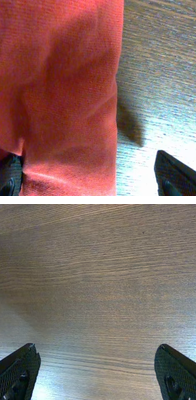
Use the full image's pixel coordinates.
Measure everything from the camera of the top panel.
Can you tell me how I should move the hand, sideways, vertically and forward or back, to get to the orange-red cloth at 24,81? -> 2.8 centimetres left; 4.4 centimetres up; 0.3 centimetres forward
